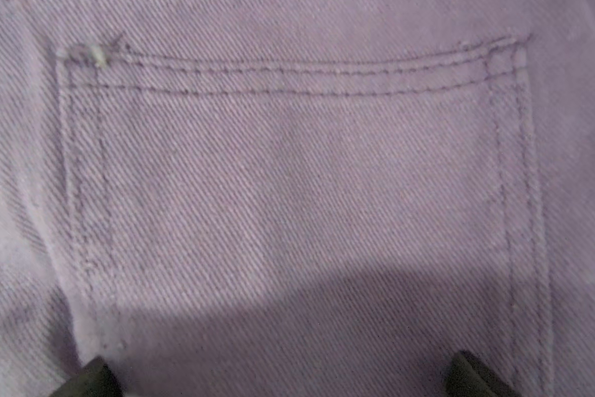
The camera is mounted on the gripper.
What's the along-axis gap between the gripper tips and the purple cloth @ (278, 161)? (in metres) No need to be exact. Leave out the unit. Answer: 0.02
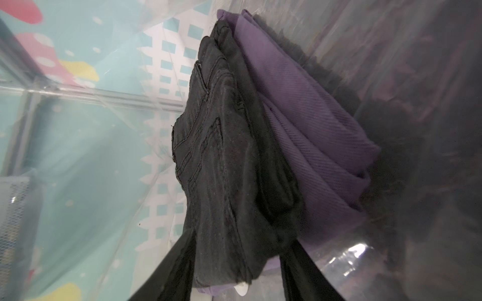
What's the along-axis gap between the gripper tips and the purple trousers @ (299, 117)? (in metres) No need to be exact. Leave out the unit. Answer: 0.04
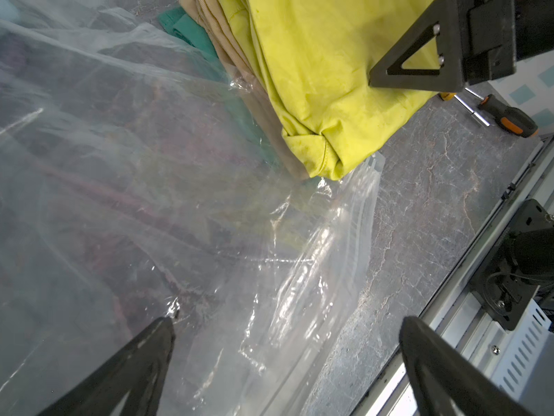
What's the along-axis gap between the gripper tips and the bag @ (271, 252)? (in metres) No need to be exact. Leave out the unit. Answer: 0.15
